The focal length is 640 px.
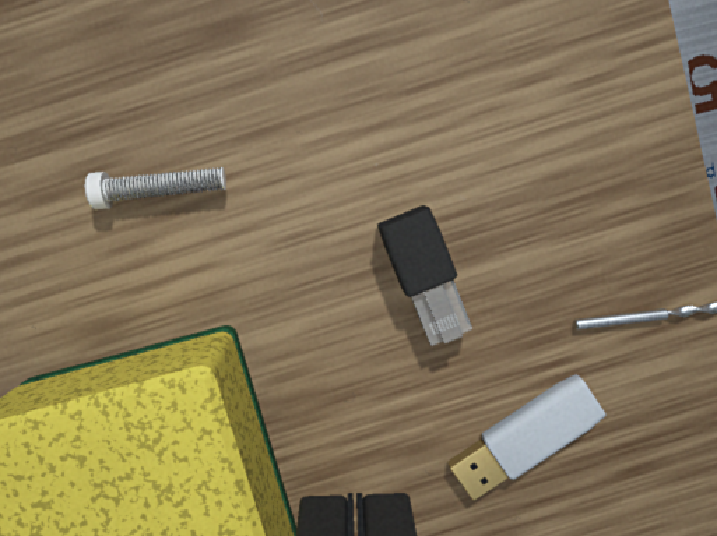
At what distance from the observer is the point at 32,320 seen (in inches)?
6.67

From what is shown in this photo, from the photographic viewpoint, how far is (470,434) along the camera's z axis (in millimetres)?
181

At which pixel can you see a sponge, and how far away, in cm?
(132, 479), 13.8 cm

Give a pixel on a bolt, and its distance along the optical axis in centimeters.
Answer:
[150, 186], 15.8 centimeters

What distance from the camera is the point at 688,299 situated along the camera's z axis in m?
0.178

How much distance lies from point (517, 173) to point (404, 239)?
0.038 metres

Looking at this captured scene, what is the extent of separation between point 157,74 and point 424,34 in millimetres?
69

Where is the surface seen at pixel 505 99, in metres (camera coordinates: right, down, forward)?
(0.038, -0.044, 0.166)

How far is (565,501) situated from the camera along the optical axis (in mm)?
186

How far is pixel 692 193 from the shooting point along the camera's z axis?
173mm

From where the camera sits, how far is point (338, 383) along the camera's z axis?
17.7cm

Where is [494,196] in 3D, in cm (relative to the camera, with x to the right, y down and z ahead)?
(3.6, -1.9, 17.0)

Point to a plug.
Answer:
(527, 436)

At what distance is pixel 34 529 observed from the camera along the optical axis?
0.138 meters

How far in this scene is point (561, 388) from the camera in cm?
17.4
